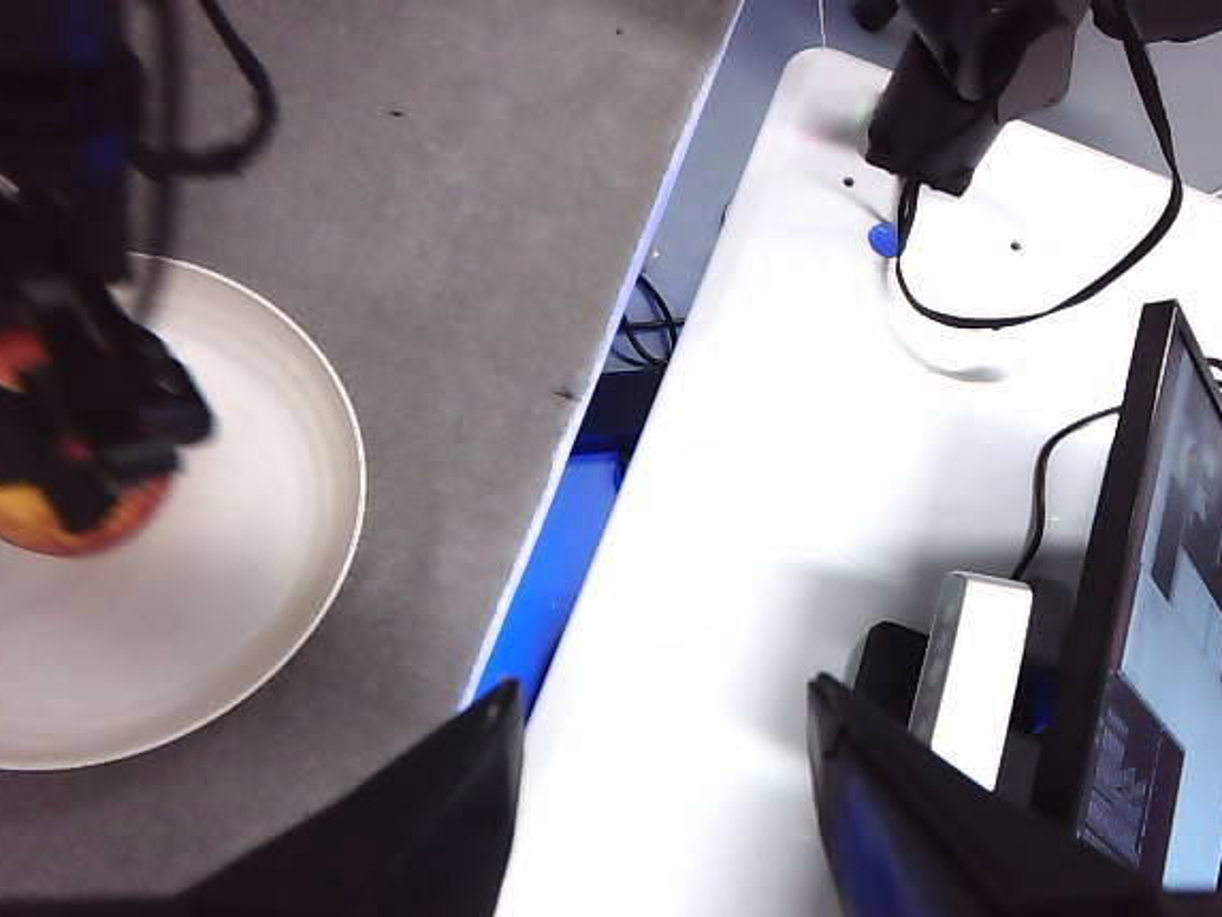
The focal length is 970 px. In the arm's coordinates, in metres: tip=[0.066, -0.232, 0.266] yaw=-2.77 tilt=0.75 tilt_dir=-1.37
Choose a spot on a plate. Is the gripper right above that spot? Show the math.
Plate: pixel (205, 578)
Where the gripper would land: (566, 831)
Gap right in the image: about -0.140 m
Gap up in the image: about 0.091 m
Image right, in the arm's axes = (cos(yaw), sin(yaw)) = (cos(-2.77), sin(-2.77)) = (-0.932, -0.363)
Image up, in the arm's axes = (-sin(yaw), cos(yaw)) = (0.363, -0.932)
Move = gap right * image right + gap up * image up = -0.140 * (-0.932, -0.363) + 0.091 * (0.363, -0.932) = (0.164, -0.034) m
New position = tip + move = (0.066, -0.232) + (0.164, -0.034) = (0.230, -0.266) m
Length of the move = sqrt(0.164^2 + (-0.034)^2) = 0.167 m
Lined up (within 0.02 m)? 0.167 >= 0.02, so no
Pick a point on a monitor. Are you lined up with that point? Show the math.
Monitor: pixel (1174, 619)
Where the gripper would land: (566, 831)
Gap right in the image: about 0.202 m
Gap up in the image: about 0.065 m
Image right, in the arm's axes = (cos(yaw), sin(yaw)) = (cos(-2.77), sin(-2.77)) = (-0.932, -0.363)
Image up, in the arm's axes = (-sin(yaw), cos(yaw)) = (0.363, -0.932)
Move = gap right * image right + gap up * image up = 0.202 * (-0.932, -0.363) + 0.065 * (0.363, -0.932) = (-0.165, -0.134) m
New position = tip + move = (0.066, -0.232) + (-0.165, -0.134) = (-0.099, -0.366) m
Length of the move = sqrt((-0.165)^2 + (-0.134)^2) = 0.213 m
Lined up (within 0.02 m)? 0.213 >= 0.02, so no
